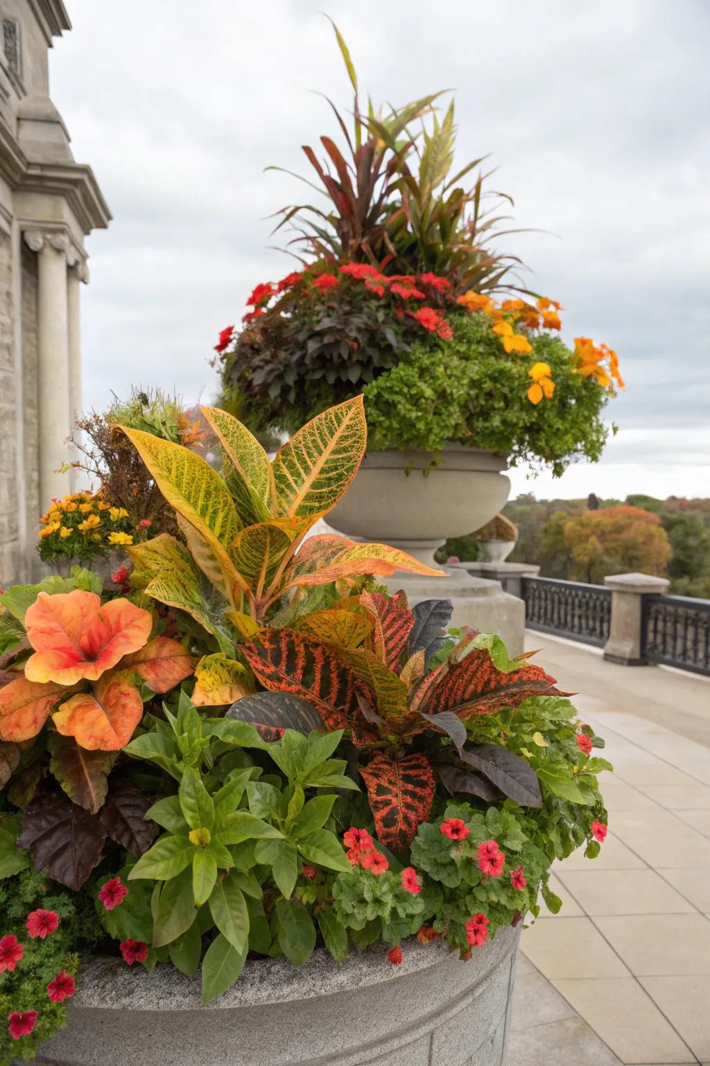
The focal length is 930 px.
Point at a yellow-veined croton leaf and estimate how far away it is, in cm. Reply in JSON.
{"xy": [193, 493], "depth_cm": 164.6}
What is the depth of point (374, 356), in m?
3.52
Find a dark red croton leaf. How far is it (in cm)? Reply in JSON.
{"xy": [480, 686], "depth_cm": 165.4}
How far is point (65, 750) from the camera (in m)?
1.53
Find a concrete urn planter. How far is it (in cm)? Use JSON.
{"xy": [421, 498], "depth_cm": 391.3}
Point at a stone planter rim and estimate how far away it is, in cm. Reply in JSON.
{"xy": [261, 978], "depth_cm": 141.6}
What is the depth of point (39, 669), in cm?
145.3
